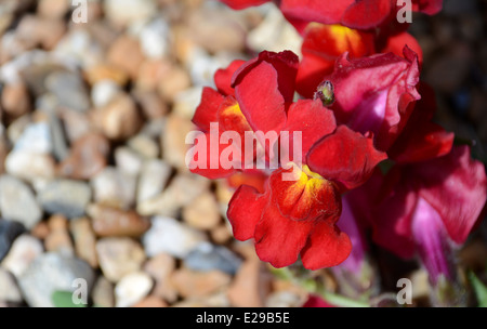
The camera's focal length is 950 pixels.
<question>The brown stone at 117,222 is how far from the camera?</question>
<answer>Roughly 23.4 centimeters.</answer>
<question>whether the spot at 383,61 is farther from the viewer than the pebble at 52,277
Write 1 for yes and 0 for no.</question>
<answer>0</answer>
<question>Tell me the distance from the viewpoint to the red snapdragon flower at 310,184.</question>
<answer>I'd estimate 17.9 centimeters.</answer>
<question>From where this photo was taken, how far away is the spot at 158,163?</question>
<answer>Looks like 24.9 centimeters.</answer>
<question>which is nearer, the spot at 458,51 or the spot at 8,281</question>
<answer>Looks like the spot at 8,281.</answer>
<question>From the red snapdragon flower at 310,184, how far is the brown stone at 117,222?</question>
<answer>Just about 7.1 centimeters.</answer>
